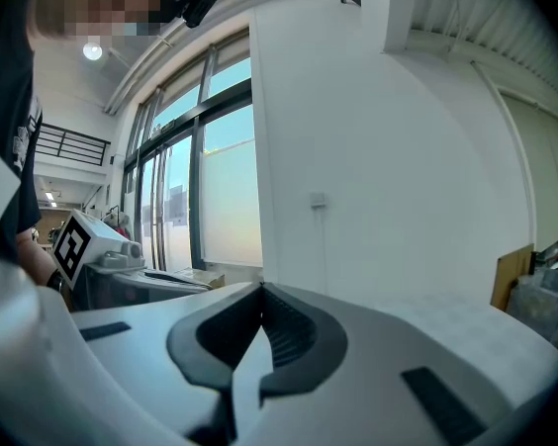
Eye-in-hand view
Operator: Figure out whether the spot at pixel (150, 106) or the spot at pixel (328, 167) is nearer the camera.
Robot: the spot at pixel (328, 167)
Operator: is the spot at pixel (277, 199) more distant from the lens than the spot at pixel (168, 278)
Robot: yes
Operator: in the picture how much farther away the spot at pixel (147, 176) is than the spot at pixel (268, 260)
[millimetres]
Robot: ~953 mm
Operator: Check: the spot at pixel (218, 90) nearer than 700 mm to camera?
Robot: no
